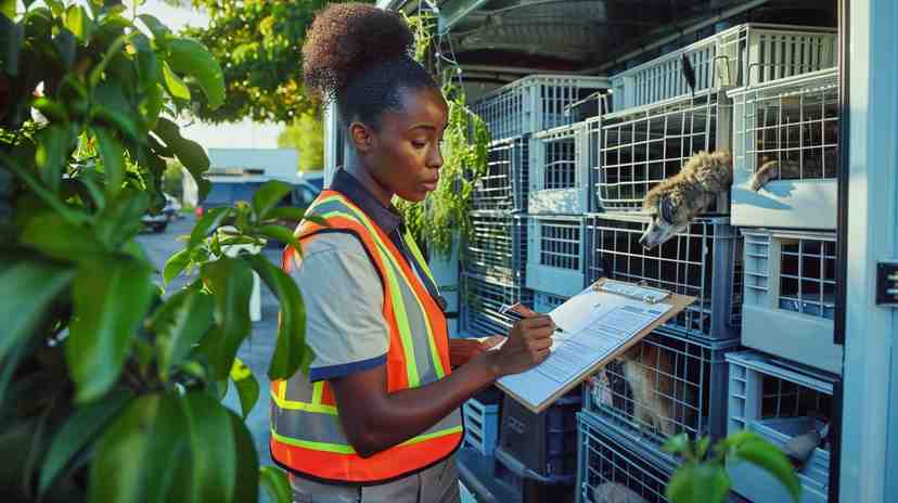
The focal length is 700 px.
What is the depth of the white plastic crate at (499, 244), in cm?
313.9
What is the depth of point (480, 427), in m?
3.055
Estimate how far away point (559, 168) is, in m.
2.746
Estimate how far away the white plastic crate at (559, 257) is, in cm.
269.3
